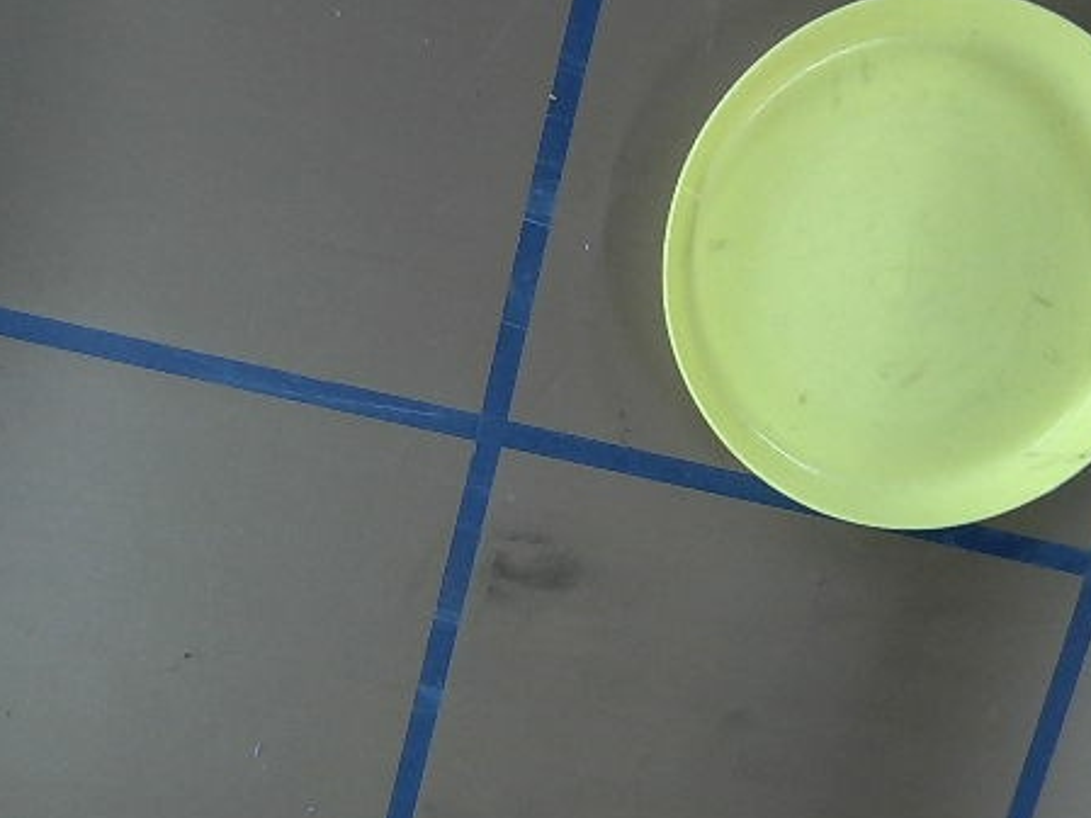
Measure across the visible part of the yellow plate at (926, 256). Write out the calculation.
Actual size ≈ 18.5 cm
Opposite edges: (796, 501), (1057, 16)
Apparent size = √((1057 - 796)² + (501 - 16)²) = 551 px
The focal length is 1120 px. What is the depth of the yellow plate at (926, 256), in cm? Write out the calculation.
Depth = focal length × actual size / apparent size = 1120 × 18.5 / 551 = 37.6 cm
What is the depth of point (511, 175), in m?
0.40
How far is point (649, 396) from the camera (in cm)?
41.3
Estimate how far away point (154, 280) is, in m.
0.40
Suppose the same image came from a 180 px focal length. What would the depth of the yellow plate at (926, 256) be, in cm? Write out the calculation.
Depth = focal length × actual size / apparent size = 180 × 18.5 / 551 = 6.0 cm
